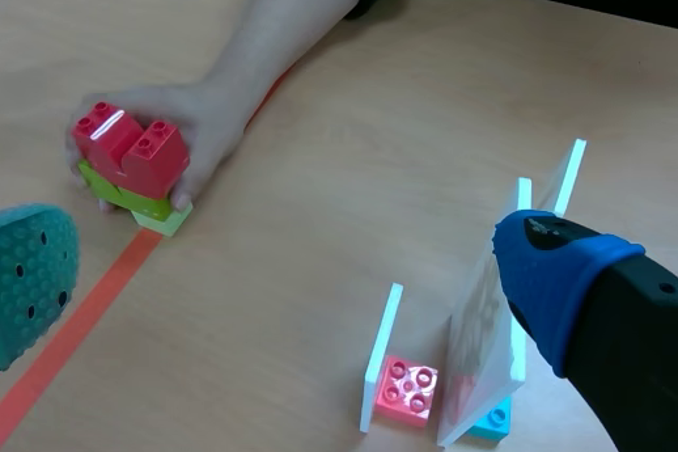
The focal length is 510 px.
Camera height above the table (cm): 33.1
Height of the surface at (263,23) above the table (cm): 6.5
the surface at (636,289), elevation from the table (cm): 26.1
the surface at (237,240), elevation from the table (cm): 0.0
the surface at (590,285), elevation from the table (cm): 25.2
